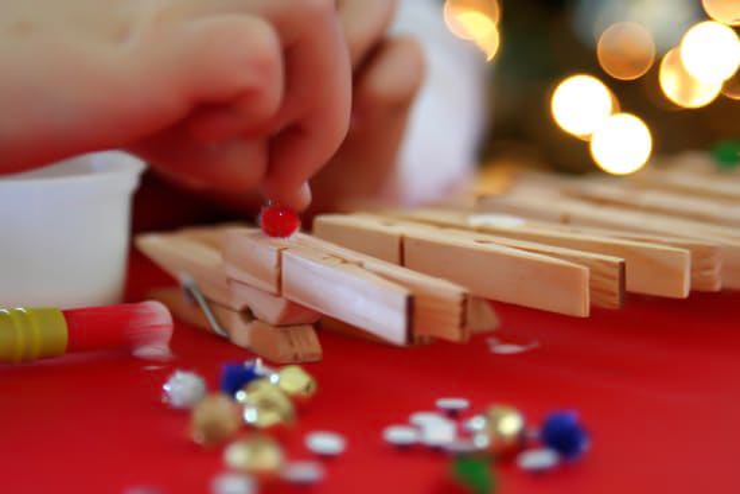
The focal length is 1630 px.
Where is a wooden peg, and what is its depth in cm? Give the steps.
Pixel: (637, 255)
Edges: (384, 212), (688, 273)
Span in pixels = √((688 − 384)² + (273 − 212)²) = 310 px
Physical span ≈ 6.2 cm
Depth = focal length × physical span / span in pixels = 1630 × 6.2 / 310 = 32.6 cm
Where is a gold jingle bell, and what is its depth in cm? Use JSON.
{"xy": [254, 455], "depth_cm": 26.2}
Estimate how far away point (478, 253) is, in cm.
31.4
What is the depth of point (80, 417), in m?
0.290
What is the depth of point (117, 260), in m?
0.352
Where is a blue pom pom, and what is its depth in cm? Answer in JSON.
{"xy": [564, 434], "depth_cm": 27.1}
